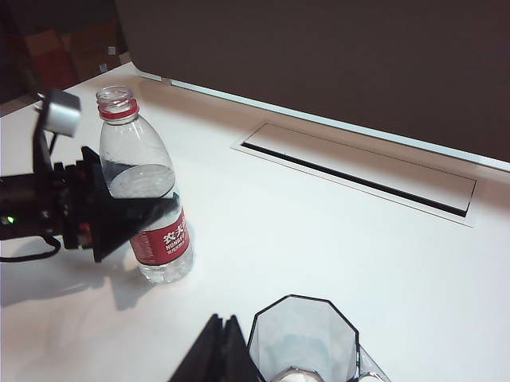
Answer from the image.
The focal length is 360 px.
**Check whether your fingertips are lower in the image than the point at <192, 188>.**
Yes

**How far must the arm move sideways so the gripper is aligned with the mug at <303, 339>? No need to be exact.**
4 cm to the right

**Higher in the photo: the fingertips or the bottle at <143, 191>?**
The bottle at <143, 191>

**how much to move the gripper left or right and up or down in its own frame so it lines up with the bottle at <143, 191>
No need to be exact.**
10 cm to the left, 9 cm down

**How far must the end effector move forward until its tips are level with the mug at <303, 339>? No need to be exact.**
Roughly 14 cm

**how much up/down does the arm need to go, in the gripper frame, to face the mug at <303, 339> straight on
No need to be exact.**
20 cm down

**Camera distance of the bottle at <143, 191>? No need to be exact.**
Roughly 33 cm

